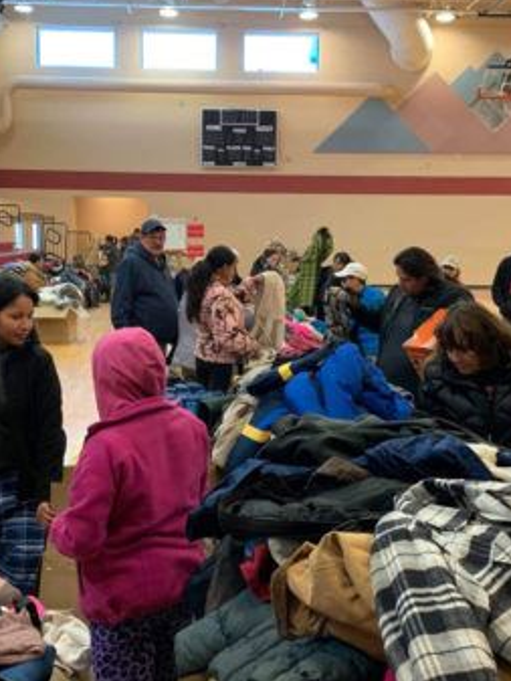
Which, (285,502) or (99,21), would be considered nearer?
(285,502)

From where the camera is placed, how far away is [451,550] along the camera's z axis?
4.34ft

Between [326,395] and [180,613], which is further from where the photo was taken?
[326,395]

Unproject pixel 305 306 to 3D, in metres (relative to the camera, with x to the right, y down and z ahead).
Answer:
(0.55, -0.38, 10.16)

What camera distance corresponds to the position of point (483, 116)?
1990 centimetres

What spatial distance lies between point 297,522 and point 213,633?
0.43 metres

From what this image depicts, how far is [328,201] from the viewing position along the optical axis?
65.6 feet

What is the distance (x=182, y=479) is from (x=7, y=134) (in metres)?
18.4

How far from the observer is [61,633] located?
2.77 meters

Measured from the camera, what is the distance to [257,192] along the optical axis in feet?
65.5

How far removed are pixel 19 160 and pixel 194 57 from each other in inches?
172

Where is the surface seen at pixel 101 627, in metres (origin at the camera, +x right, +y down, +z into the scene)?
(-0.41, 0.76, 2.44)

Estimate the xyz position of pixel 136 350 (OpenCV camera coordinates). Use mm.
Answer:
(-309, 27, 2388)

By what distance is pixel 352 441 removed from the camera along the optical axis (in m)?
1.85

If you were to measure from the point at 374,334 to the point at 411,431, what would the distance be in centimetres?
328

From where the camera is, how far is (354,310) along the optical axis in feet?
16.6

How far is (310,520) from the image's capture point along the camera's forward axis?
1.58 meters

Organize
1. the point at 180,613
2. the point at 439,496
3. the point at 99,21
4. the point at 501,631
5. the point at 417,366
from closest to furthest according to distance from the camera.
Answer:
the point at 501,631 < the point at 439,496 < the point at 180,613 < the point at 417,366 < the point at 99,21

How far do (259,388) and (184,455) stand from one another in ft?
2.73

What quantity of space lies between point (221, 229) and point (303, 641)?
1877 cm

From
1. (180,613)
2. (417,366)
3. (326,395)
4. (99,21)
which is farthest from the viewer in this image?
(99,21)

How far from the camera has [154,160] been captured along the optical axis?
19.8m

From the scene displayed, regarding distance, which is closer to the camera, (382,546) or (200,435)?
(382,546)
